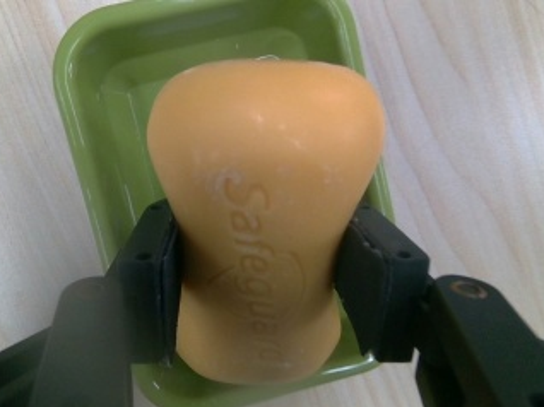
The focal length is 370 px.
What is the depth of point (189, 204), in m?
0.077
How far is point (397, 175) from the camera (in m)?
0.155
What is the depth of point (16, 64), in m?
0.140
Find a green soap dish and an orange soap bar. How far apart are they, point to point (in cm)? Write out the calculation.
Green soap dish: at (139, 40), depth ~ 11.9 cm
Orange soap bar: at (267, 125), depth ~ 6.8 cm
Gap in the image plane ~ 5.2 cm
Depth gap = 11.9 - 6.8 = 5.1 cm
Total distance = sqrt(gap in the image plane**2 + depth gap**2) = sqrt(5.2**2 + 5.1**2) = 7.3 cm
